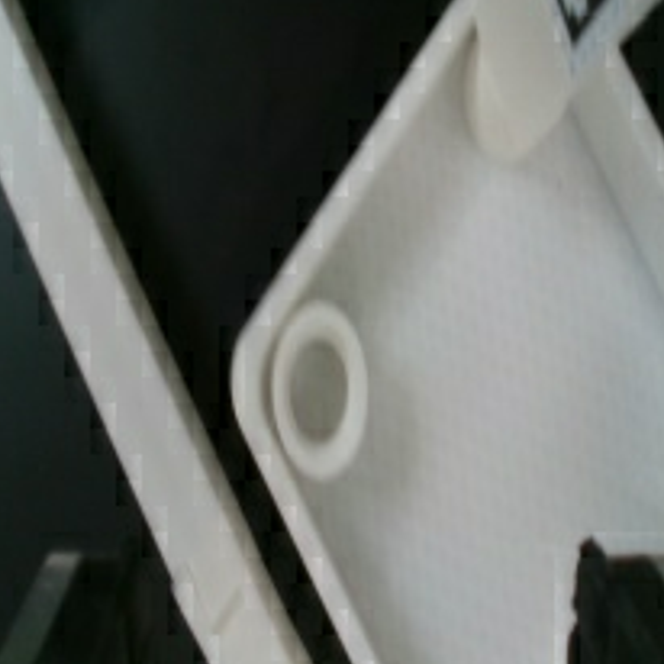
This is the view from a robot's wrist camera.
(1) between the point at (178,166) and the point at (294,498) which is further from camera
Solution: point at (178,166)
(2) How far away does the point at (291,614) sit from the point where this was shot (cm)? Round it. Number only.
Solution: 20
(3) Find the distance between the point at (1,95) and the camera. Answer in cm. Round it. Number only.
Solution: 18
(4) Camera-to-point at (243,314) range (cm)? Round it. Number only.
Solution: 21
(5) what depth is the point at (66,172) at
Answer in cm. Round it. Number only.
Solution: 18
(6) What is the distance between the camera and the point at (285,298) (cm)? Round it. Number only.
Solution: 19
(7) Please compute the straight-line distance between the point at (1,95) and the point at (294,498). Answer in cm. Round it. Number only.
Solution: 13
